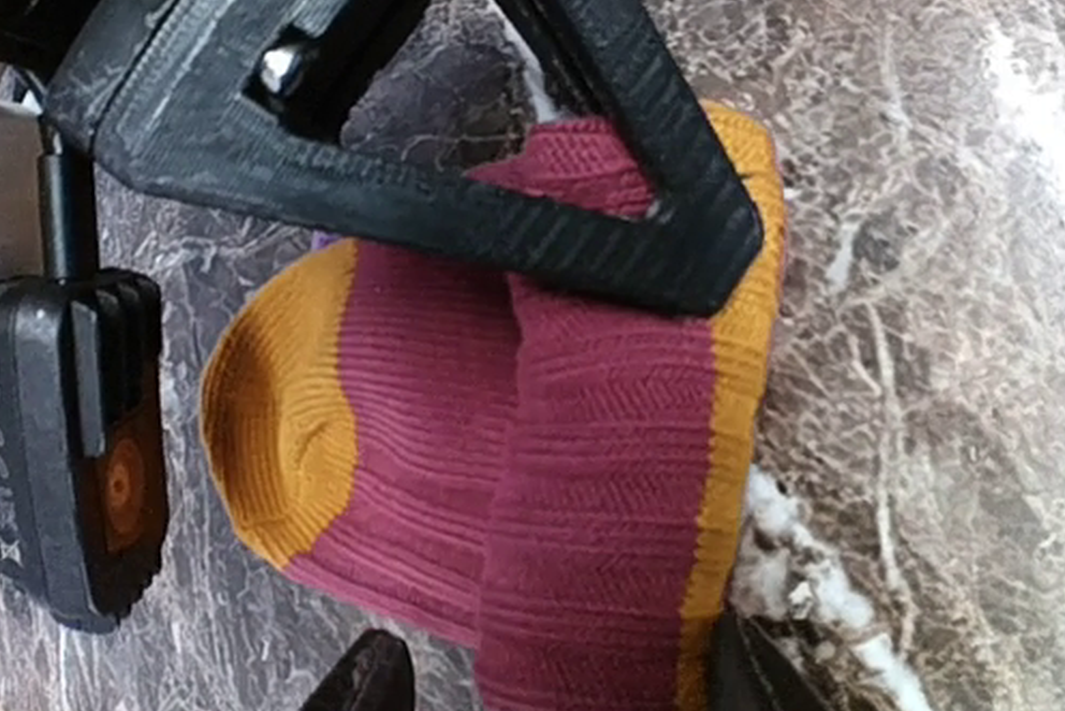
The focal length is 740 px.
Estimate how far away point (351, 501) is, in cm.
12.9
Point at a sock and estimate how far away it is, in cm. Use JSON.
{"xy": [615, 523], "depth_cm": 9.2}
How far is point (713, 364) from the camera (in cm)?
9.6
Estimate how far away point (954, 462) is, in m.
0.094
